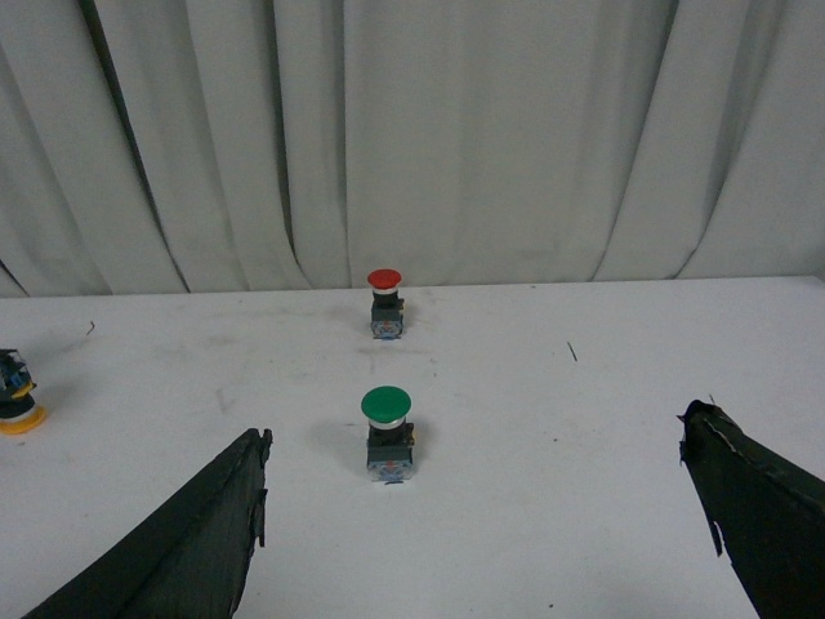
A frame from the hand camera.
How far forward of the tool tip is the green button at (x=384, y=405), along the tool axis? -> About 8.8 inches
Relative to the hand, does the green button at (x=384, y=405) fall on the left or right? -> Left
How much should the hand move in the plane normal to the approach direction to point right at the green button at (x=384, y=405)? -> 1.2 inches to the left, 7.2 inches down
